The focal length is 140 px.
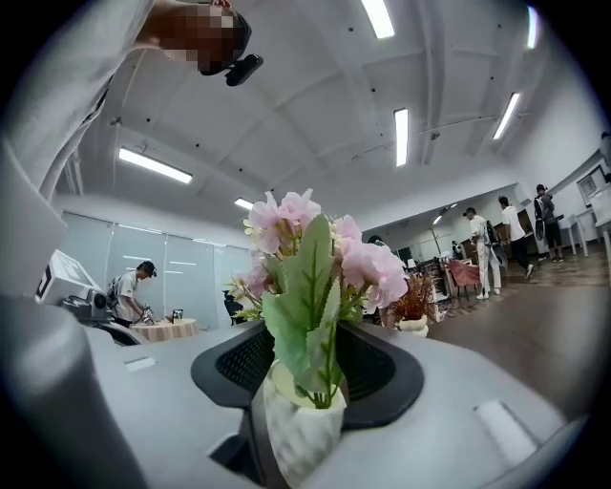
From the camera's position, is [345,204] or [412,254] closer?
[345,204]

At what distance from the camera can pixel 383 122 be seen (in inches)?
82.43

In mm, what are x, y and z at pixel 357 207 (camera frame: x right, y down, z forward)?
(1398, -1087, 3671)

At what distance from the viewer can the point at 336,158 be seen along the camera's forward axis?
3021mm

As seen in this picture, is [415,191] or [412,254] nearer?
[415,191]

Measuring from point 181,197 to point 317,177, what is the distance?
344.2cm

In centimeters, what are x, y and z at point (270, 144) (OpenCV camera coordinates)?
(-69.3, -206.4, 247.3)

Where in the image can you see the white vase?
(301,431)

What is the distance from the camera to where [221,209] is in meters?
3.621

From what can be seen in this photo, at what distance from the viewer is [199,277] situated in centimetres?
266.7

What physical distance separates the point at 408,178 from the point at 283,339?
4423mm

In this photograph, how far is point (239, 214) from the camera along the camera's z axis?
4086mm

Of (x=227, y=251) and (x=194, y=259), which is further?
(x=227, y=251)

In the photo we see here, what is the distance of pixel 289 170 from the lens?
3227 mm

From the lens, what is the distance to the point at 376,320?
105.59 inches

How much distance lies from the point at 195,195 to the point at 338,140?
363.4 cm

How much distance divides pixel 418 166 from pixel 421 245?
10.587 ft

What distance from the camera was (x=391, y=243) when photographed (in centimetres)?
539.1
